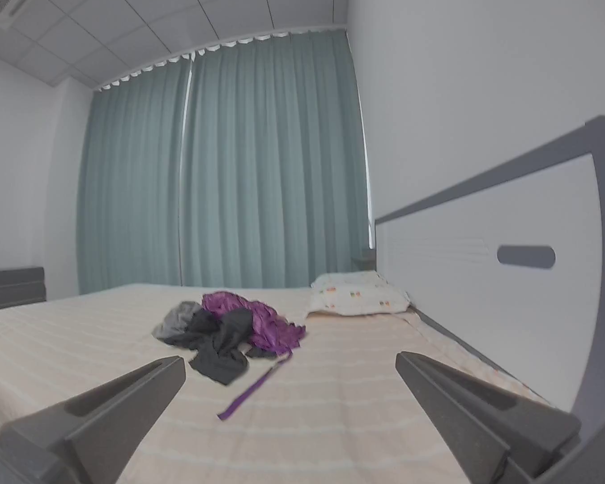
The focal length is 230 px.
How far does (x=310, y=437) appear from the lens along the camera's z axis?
11.87 inches

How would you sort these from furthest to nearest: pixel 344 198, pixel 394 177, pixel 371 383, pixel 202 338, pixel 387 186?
pixel 344 198 > pixel 387 186 > pixel 394 177 > pixel 202 338 > pixel 371 383

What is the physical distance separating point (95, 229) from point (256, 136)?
2131 mm

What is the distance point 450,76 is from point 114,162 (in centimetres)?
300.2

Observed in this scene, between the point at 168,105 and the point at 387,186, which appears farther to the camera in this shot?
the point at 168,105

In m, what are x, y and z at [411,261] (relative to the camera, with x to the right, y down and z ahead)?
(0.470, 0.082, 0.952)

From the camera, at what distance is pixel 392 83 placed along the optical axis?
1.023 m

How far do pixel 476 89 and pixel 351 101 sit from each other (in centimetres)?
170.5

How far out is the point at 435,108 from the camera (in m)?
0.657

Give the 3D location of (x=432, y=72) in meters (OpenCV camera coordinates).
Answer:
(0.444, -0.565, 0.619)

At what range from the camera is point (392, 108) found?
1.084 m

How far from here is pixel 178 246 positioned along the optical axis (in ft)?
6.523

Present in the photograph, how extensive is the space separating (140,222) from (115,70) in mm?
2041

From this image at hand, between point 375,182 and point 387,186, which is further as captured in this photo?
point 375,182

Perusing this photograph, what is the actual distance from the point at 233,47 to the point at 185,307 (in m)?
2.638

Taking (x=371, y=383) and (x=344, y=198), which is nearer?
(x=371, y=383)

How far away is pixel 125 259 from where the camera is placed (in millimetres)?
2040

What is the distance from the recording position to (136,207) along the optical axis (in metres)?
2.027

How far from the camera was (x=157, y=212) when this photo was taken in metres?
2.008

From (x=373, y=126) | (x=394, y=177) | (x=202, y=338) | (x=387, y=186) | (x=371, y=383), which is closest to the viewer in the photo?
(x=371, y=383)

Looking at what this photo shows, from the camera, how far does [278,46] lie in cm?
192.9

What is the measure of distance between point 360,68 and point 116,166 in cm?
267.8

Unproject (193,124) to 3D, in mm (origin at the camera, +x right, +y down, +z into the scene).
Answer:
(-1048, -1161, 1981)
